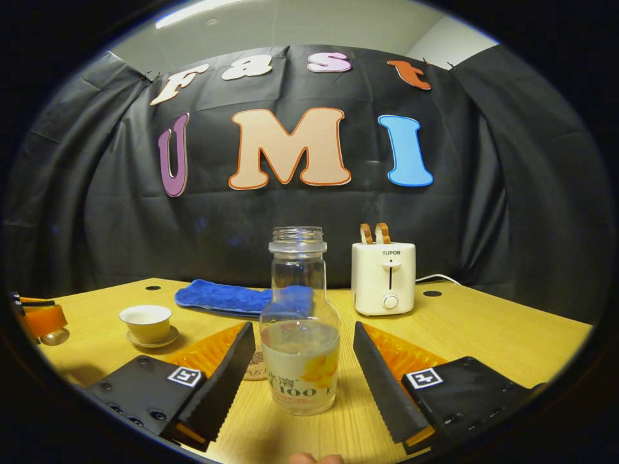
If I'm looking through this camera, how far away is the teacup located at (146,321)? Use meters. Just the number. 0.216
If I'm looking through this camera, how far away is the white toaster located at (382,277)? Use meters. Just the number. 0.374
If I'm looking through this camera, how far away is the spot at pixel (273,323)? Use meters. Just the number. 0.125
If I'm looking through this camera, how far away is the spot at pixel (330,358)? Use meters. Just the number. 0.122
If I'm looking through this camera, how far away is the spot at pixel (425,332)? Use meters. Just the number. 0.282
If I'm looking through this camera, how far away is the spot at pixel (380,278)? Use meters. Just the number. 0.375
